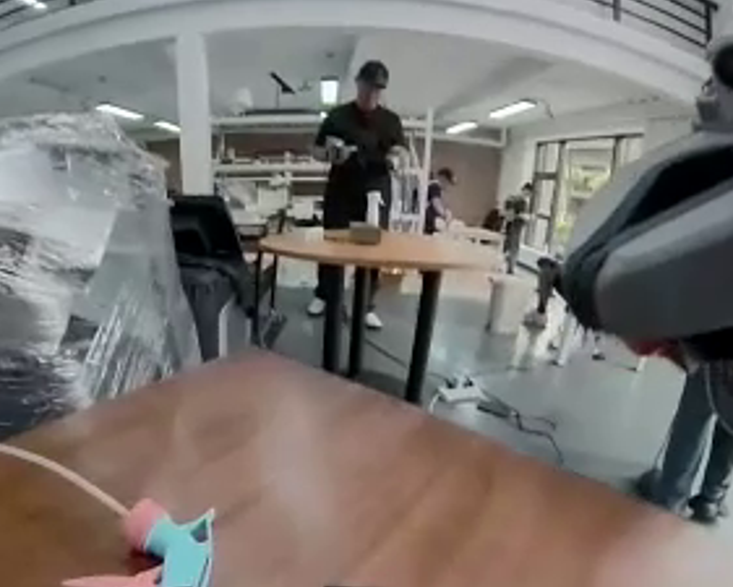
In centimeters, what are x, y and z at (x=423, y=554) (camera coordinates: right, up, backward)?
(4.4, -15.8, -21.5)

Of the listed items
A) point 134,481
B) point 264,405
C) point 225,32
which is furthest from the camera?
point 225,32

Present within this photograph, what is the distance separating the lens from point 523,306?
3070 millimetres

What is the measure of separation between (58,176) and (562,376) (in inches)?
103.80

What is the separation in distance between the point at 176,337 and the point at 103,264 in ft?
1.02

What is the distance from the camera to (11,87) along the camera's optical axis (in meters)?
3.10

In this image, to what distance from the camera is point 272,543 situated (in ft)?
0.67

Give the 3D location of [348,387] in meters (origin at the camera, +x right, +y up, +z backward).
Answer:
(-0.018, -0.101, -0.424)

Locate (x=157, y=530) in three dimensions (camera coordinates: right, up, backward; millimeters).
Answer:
(-114, -132, -172)

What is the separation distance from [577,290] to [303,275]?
3.75m

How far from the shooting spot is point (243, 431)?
31.7cm

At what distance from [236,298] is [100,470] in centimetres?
118.1

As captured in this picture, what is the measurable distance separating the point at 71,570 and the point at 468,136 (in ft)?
18.68

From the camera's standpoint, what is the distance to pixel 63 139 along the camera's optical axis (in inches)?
16.46

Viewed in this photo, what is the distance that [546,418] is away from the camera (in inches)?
74.21

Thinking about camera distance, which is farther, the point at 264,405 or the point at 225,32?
the point at 225,32

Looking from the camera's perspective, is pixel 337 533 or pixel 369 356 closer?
pixel 337 533

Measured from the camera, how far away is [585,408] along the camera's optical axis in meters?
2.05

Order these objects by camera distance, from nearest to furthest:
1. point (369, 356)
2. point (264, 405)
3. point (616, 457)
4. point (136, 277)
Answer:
point (264, 405) → point (136, 277) → point (616, 457) → point (369, 356)

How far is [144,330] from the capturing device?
577mm

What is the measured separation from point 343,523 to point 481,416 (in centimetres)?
174.5

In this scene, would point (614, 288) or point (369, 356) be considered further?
point (369, 356)

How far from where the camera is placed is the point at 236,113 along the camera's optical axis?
3.84 metres
